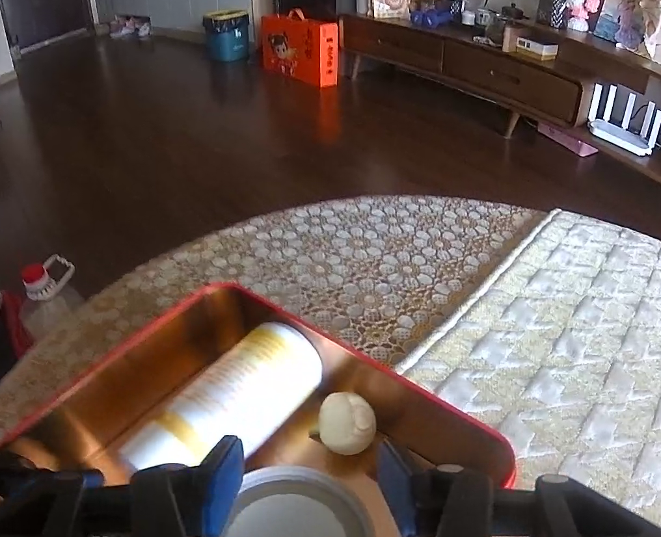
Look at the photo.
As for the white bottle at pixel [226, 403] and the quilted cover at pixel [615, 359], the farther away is the quilted cover.
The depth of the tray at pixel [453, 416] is 195 mm.
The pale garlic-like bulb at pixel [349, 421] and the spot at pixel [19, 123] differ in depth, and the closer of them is the pale garlic-like bulb at pixel [349, 421].
